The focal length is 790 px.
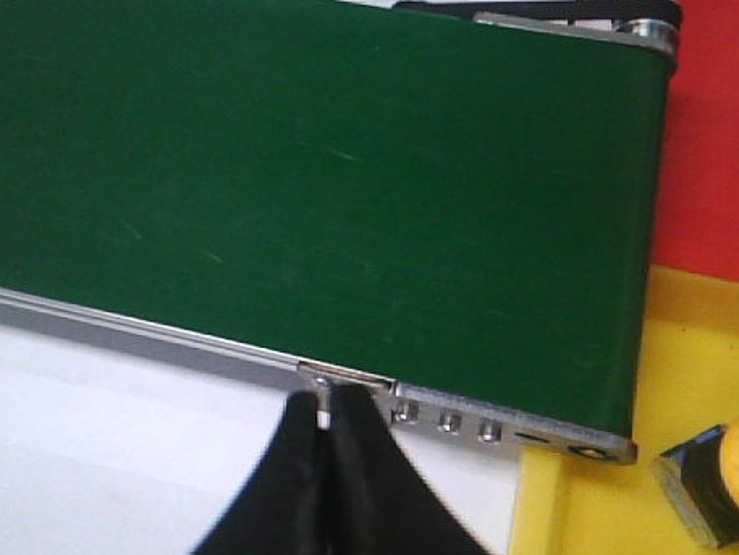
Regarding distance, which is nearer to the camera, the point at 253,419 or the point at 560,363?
the point at 560,363

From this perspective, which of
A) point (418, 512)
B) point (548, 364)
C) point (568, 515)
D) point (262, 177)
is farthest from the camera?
point (568, 515)

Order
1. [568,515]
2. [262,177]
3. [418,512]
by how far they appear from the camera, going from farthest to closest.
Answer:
[568,515] > [262,177] > [418,512]

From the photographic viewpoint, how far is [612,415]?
266 millimetres

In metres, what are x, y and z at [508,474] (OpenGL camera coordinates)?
(0.055, -0.079, -0.329)

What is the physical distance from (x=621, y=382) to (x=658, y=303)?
0.271ft

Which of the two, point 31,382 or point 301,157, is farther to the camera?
point 31,382

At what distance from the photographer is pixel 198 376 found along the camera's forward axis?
0.343 meters

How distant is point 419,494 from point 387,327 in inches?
7.53

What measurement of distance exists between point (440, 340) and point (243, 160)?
0.100 m

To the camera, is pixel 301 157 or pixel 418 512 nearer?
pixel 418 512

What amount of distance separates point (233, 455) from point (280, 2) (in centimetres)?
18.8

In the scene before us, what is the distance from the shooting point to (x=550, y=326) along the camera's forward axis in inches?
10.88

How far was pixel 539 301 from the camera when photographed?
27.9 cm

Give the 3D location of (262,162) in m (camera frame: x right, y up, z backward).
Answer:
(-0.041, 0.044, -0.299)

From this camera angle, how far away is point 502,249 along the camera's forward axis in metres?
0.286

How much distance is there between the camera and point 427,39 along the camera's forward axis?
31.5cm

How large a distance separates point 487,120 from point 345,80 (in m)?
0.058

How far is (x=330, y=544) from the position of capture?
3.77 inches

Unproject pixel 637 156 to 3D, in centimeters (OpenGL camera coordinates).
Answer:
(9.8, 4.5, -29.7)

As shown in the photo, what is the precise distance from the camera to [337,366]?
27.3cm

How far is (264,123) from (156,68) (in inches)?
2.05

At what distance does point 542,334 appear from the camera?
0.275 meters
